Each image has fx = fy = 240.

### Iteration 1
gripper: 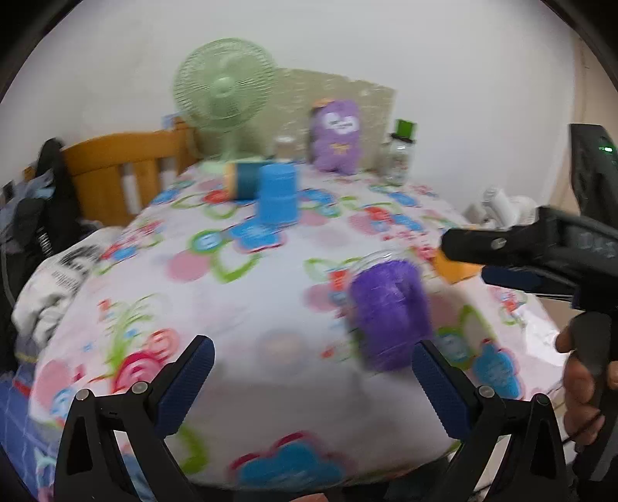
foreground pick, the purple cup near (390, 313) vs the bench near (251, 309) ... The purple cup.

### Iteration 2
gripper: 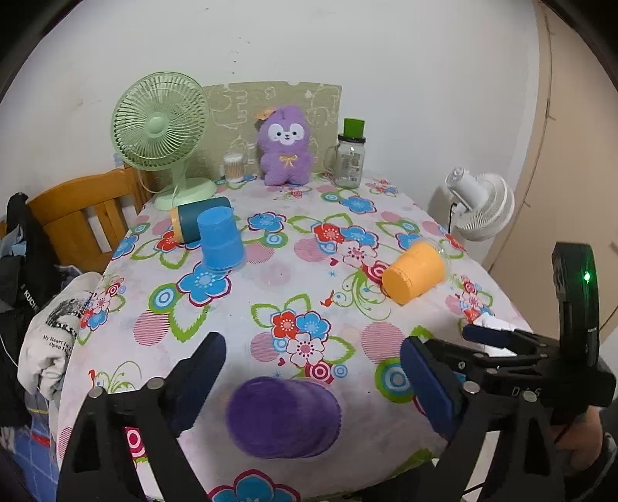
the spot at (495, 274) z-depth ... 1.109 meters.
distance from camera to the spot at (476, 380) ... 0.100 meters.
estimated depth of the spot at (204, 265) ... 0.348 meters.
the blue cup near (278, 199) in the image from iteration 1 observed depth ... 0.310 meters.

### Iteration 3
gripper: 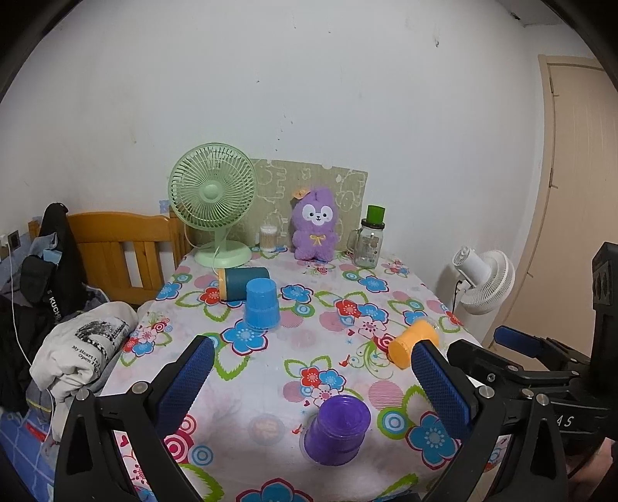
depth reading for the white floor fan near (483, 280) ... 0.760 meters.
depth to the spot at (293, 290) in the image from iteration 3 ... 0.557 meters.
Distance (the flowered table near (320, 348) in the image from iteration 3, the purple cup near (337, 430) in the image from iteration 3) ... 0.212 meters.
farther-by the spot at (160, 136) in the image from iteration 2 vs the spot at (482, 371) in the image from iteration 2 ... 0.235 meters.
